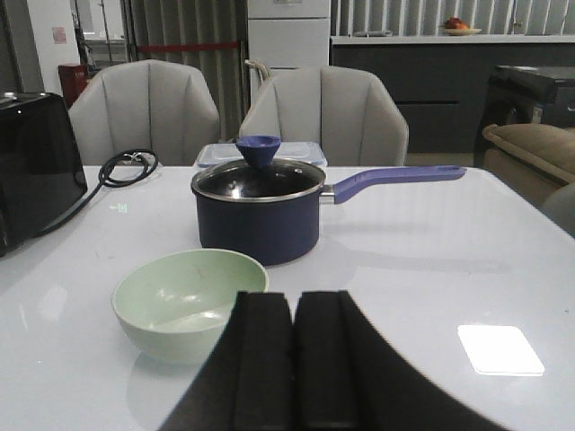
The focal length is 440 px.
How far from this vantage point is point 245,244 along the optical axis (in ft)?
1.720

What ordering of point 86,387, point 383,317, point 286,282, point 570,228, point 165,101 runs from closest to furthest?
point 86,387, point 383,317, point 286,282, point 570,228, point 165,101

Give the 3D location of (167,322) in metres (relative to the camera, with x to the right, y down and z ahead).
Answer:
(-0.117, 0.118, 0.444)

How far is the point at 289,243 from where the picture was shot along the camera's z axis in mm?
533

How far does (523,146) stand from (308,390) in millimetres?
1650

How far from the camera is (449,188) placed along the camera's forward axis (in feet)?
2.620

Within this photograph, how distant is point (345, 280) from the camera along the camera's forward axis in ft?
1.682

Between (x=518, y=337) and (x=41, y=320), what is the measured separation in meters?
0.464

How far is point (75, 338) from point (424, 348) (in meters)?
0.325

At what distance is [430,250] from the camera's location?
22.80 inches

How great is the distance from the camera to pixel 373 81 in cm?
132.3

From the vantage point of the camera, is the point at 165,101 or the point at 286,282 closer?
the point at 286,282

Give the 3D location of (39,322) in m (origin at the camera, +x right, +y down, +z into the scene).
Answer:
(-0.244, 0.117, 0.444)

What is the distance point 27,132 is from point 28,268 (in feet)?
0.604

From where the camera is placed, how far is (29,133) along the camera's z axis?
598 millimetres

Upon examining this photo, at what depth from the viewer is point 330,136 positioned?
1358 mm

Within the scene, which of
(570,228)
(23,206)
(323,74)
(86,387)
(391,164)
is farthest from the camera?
(323,74)

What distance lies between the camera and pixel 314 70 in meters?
1.364

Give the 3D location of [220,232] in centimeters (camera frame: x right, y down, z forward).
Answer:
(-7.7, 3.3, 53.2)

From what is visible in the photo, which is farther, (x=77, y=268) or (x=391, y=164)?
(x=391, y=164)

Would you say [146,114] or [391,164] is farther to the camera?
[146,114]

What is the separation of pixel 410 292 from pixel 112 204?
0.502 metres

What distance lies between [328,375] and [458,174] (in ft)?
1.681
